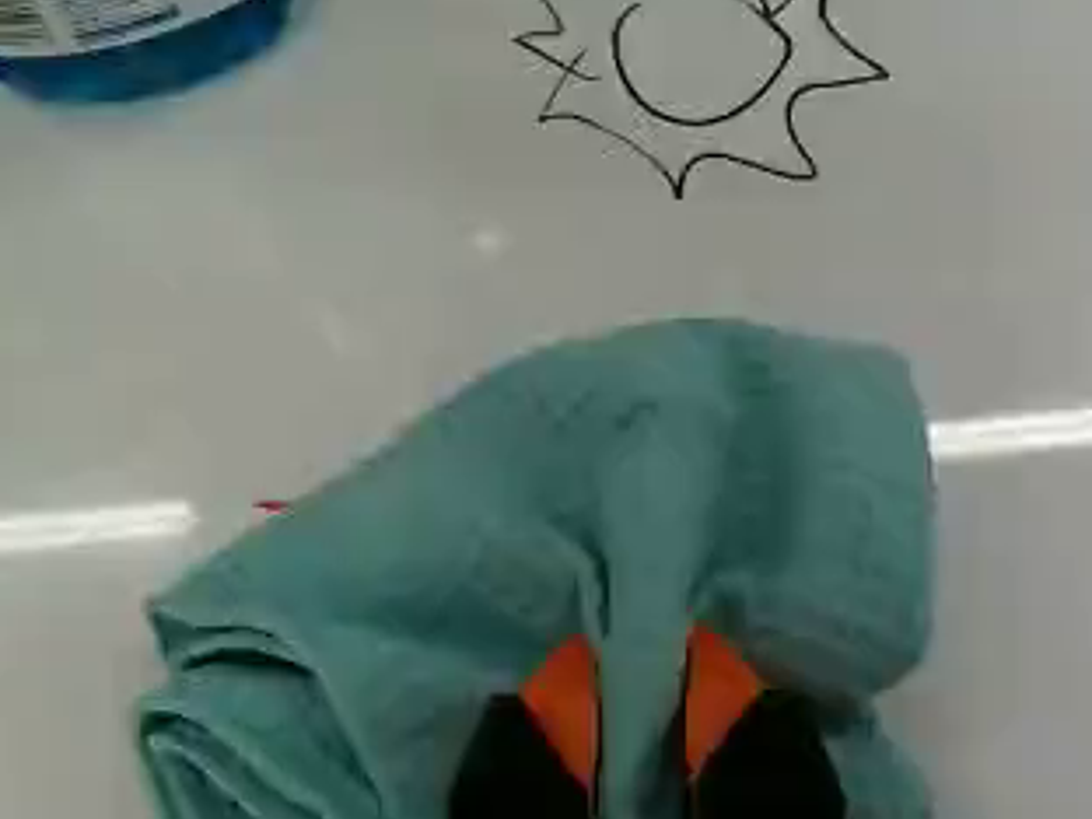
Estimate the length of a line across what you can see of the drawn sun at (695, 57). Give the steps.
True span ≈ 12.1 cm
Edge pixels: (529, 51), (876, 65)
Span in pixels = √((876 - 529)² + (65 - 51)²) = 347 px
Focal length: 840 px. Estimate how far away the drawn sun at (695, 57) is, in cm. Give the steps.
Distance from the camera = focal length × true span / span in pixels = 840 × 12.1 / 347 = 29.3 cm
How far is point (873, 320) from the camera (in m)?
0.255
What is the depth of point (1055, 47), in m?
0.292
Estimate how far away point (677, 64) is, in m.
0.291
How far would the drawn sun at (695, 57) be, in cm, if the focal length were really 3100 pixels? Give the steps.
Distance from the camera = focal length × true span / span in pixels = 3100 × 12.1 / 347 = 108.1 cm
